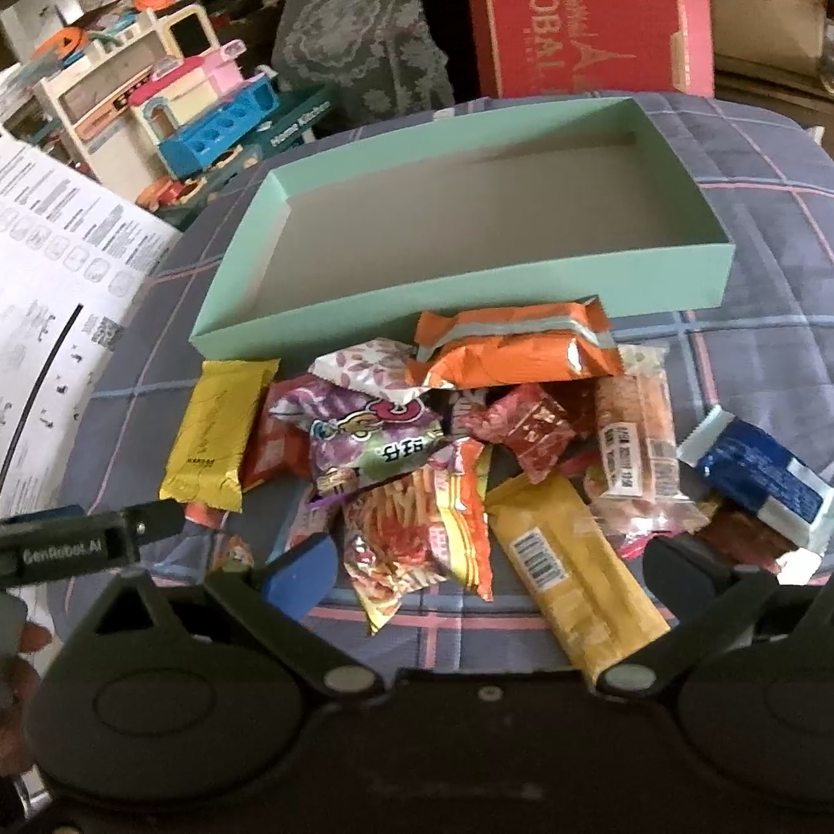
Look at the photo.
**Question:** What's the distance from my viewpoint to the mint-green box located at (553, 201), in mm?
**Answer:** Approximately 377 millimeters.

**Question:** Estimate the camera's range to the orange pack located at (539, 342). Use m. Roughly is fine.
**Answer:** Approximately 0.25 meters.

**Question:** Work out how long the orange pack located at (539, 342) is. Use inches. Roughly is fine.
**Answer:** Approximately 4 inches.

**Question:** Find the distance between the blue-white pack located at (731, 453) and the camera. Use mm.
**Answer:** Approximately 229 millimeters.

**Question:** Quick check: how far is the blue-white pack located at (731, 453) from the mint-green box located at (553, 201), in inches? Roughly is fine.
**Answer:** Approximately 10 inches.

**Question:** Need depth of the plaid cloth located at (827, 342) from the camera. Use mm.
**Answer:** Approximately 265 millimeters.

